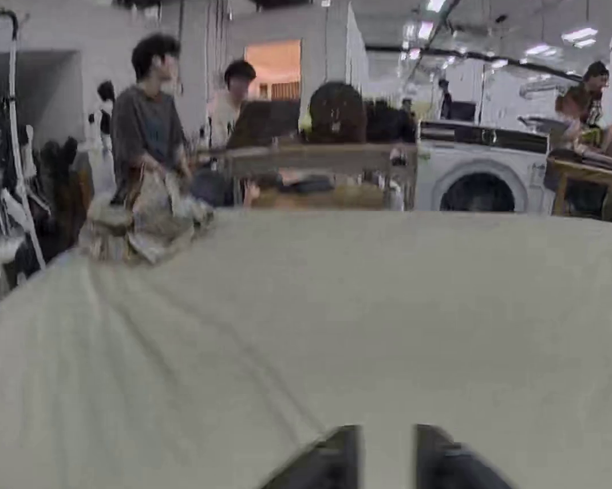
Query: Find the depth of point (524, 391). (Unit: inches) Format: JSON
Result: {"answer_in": 10.5}
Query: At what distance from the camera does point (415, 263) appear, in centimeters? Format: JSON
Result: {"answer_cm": 58.9}
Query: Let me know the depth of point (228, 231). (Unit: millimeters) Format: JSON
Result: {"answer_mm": 848}
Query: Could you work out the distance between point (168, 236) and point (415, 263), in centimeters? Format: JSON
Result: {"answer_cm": 56.0}
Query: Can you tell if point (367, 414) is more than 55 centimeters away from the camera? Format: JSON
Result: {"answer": false}
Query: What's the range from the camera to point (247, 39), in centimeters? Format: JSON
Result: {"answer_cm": 552.3}
